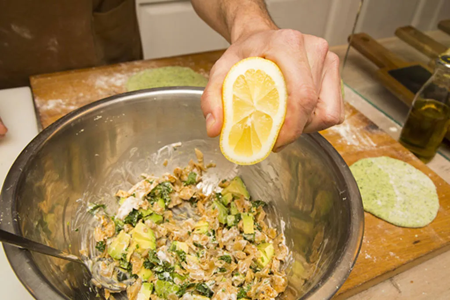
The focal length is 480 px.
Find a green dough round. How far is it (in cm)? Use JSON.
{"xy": [396, 191], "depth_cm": 46.5}
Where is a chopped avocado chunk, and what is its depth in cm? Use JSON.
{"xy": [118, 245], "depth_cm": 40.5}
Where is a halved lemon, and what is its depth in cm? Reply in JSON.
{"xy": [252, 110], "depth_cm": 34.0}
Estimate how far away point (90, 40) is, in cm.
56.7
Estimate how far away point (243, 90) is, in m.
0.34
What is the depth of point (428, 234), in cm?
42.9
